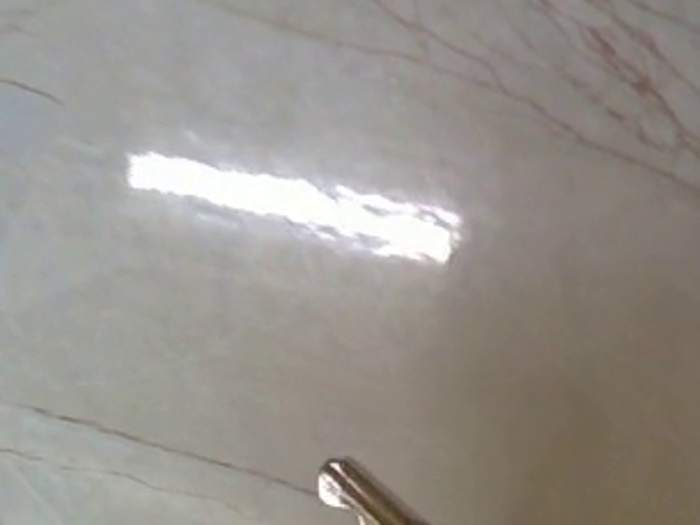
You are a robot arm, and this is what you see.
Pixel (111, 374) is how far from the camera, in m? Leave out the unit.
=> 0.100
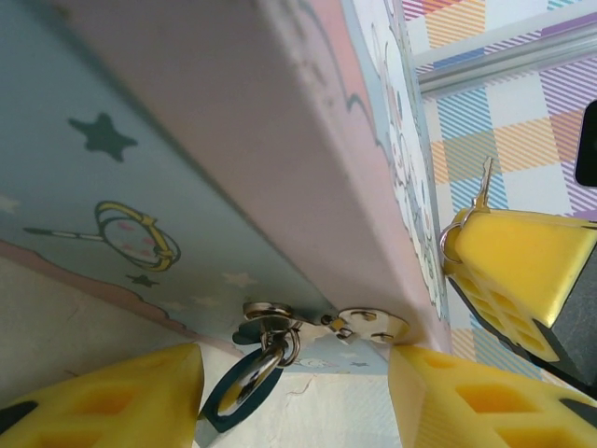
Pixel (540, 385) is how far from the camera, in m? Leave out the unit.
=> 0.068
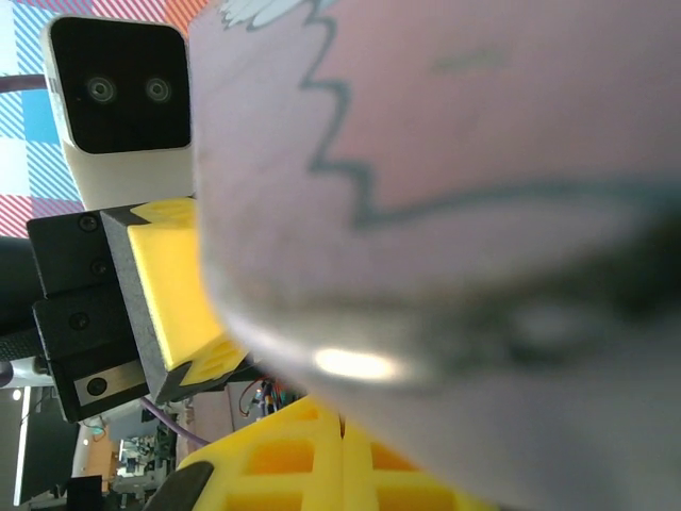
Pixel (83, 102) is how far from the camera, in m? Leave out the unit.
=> 0.134
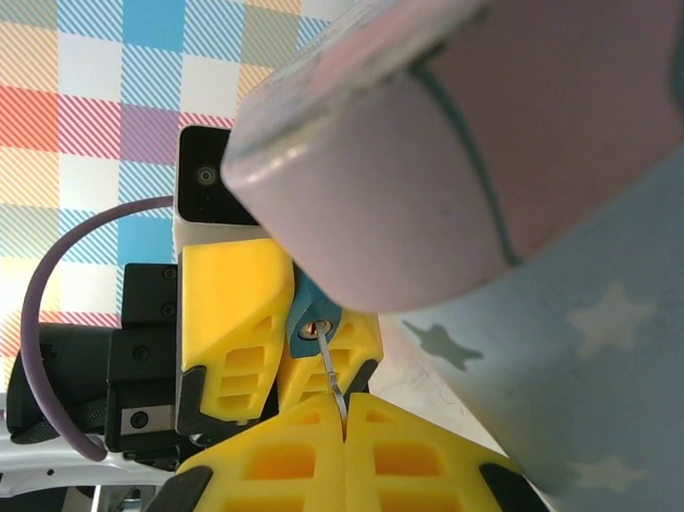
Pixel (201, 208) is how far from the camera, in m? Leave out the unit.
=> 0.180
